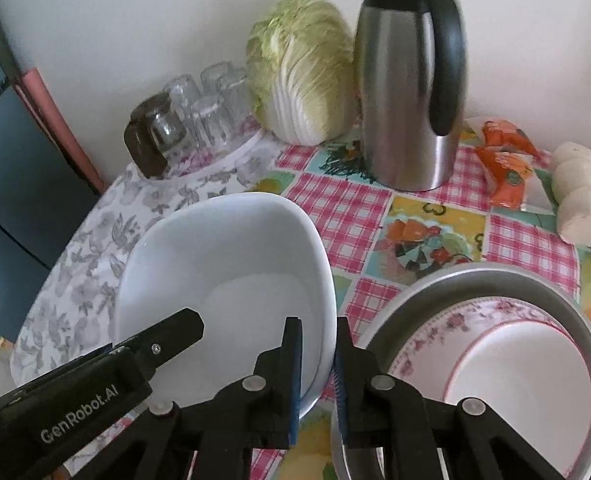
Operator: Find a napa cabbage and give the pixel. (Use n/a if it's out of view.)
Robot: <304, 71>
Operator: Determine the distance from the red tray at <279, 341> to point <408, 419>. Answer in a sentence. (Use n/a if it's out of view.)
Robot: n/a
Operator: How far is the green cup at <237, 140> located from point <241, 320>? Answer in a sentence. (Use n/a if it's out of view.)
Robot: n/a
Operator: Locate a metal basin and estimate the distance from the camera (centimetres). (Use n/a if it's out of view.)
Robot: <498, 278>, 20 cm
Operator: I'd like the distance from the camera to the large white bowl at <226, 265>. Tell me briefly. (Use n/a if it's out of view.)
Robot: 17 cm.
